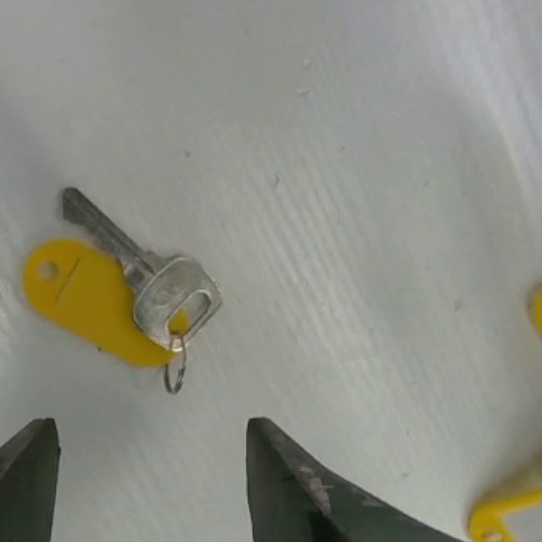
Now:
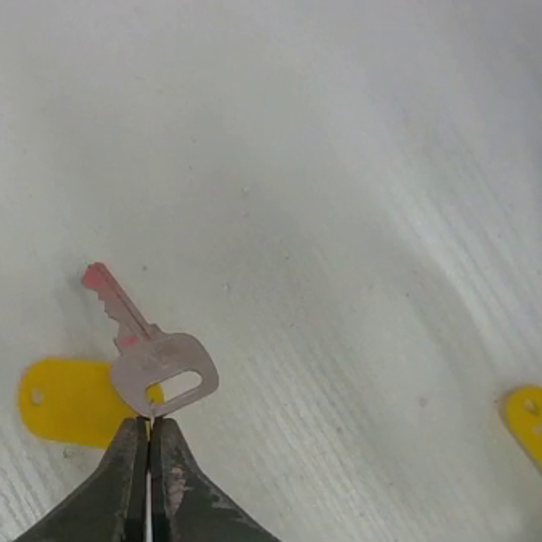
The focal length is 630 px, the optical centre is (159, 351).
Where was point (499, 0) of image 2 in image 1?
out of view
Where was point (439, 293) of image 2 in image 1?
[497, 192]
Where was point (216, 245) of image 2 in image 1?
[267, 129]
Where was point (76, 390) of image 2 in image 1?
[111, 285]
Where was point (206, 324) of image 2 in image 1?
[249, 218]
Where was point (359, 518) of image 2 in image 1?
[377, 411]
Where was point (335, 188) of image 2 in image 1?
[407, 65]
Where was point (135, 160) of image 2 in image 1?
[183, 19]
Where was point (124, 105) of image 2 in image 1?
out of view
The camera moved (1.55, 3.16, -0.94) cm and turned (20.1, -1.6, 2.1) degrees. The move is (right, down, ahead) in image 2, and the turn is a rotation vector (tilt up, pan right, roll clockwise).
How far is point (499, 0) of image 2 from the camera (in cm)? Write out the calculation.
Same point in image 1: out of view, so can't triangulate
Depth by eye ≈ 19.5 cm
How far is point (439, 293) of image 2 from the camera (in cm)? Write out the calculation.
Same point in image 1: (497, 192)
Lens distortion: small
Without the rotation = (497, 192) rotated by (-20.1, 1.6, -2.1) degrees = (508, 403)
Parallax in y = 403 - 293 = 110 px
Pixels from centre = 403 - 351 = 52 px
Depth = (focal length · move down - pixels from centre · move ahead) / parallax = (630 · 3.16 - 52 · (-0.94)) / 110 = (1990.8 - (-48.88)) / 110 = 2039.68 / 110 = 18.5 cm
